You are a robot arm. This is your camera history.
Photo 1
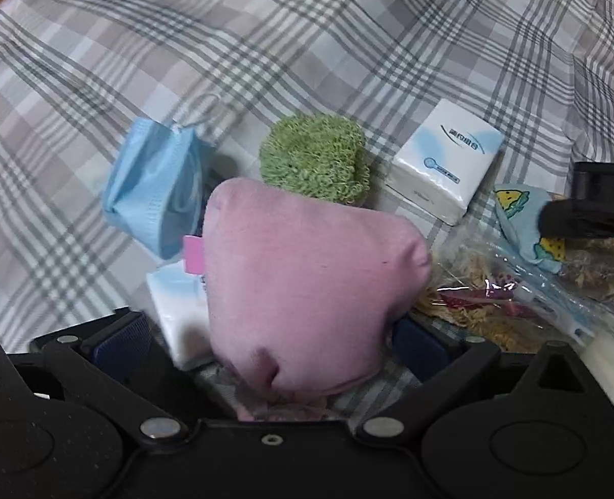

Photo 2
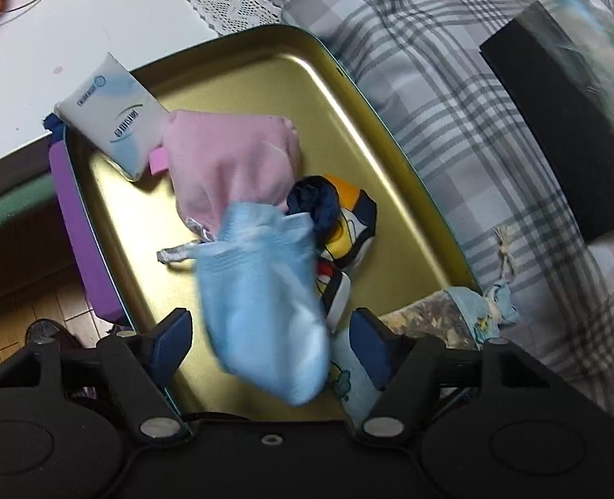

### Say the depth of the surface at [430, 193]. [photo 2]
248 mm

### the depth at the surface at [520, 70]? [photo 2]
214 mm

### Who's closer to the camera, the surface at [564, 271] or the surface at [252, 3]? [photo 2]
the surface at [564, 271]

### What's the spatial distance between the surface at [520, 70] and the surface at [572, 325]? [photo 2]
175 mm

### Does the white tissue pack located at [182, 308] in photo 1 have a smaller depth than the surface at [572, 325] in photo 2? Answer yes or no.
yes

